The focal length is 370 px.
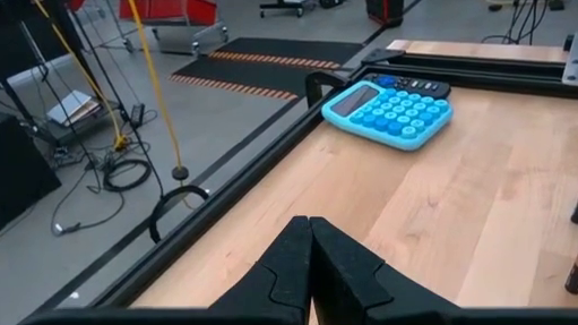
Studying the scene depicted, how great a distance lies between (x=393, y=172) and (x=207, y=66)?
321.5 cm

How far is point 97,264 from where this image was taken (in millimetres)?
1599

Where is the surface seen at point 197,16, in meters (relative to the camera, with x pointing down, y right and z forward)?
(-1.444, -0.907, 3.624)

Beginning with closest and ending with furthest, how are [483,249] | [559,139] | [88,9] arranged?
[483,249] → [559,139] → [88,9]

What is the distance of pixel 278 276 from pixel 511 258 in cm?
32.3

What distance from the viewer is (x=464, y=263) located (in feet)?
1.057

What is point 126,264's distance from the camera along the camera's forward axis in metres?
1.566

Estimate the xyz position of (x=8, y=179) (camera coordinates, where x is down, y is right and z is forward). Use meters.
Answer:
(0.092, -1.526, 1.944)

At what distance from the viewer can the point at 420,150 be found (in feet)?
1.515

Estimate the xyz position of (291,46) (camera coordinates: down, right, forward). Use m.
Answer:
(-1.059, 0.020, 3.383)

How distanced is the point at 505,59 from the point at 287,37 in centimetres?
322.4

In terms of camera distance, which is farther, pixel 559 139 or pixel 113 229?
pixel 113 229

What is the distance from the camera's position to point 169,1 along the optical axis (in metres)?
3.577

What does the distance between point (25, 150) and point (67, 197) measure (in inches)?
13.35

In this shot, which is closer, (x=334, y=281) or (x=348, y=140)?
(x=334, y=281)

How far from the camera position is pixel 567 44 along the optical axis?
0.591 meters

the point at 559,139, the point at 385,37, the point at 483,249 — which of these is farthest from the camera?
the point at 385,37

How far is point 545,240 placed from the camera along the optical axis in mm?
326

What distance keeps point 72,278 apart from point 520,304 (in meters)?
1.739

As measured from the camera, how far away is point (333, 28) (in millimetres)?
3585

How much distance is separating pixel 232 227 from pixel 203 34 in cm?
381.4

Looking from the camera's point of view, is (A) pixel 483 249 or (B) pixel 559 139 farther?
(B) pixel 559 139

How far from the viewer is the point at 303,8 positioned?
4.271 metres
